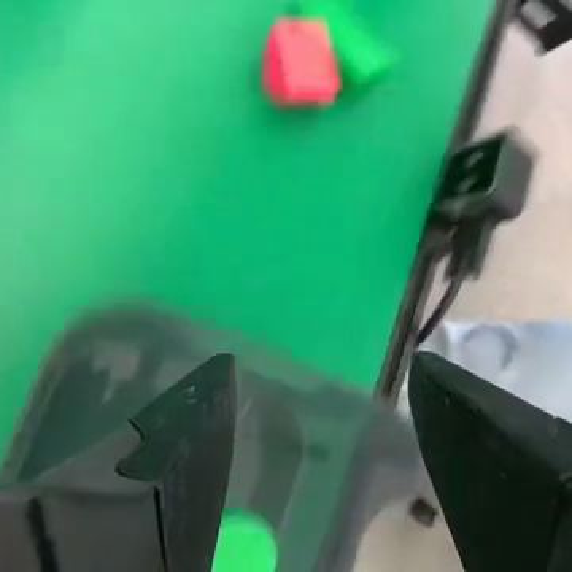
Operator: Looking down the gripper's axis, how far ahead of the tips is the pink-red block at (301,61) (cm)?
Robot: Close to 18.6 cm.
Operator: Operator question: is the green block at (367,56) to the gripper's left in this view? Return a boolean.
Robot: False
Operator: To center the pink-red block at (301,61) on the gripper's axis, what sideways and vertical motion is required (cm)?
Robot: The gripper should go 0.4 cm to the right and 7.6 cm up.
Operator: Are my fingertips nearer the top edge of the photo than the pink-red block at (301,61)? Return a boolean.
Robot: False.
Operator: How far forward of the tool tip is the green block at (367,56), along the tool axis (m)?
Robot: Approx. 0.202 m.
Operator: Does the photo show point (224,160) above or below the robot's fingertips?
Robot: In the photo, point (224,160) is above the robot's fingertips.
